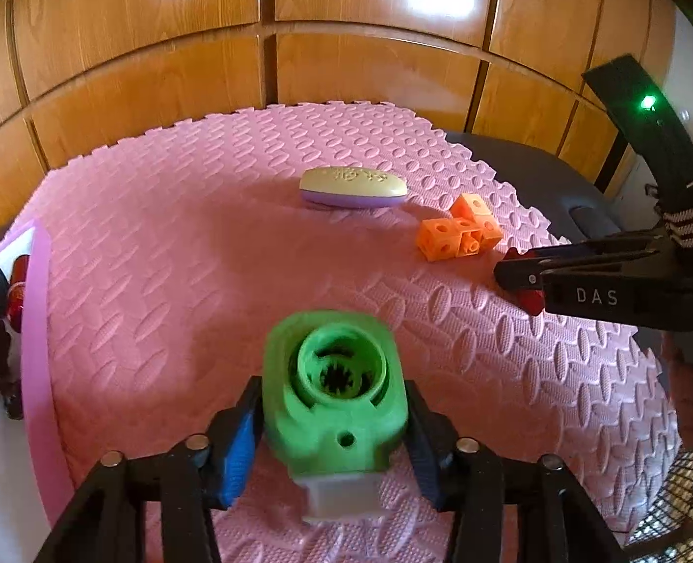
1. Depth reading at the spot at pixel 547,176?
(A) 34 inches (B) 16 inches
(B)
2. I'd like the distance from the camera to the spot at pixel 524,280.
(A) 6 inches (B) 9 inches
(A)
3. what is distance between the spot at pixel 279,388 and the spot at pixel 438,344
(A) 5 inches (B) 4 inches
(B)
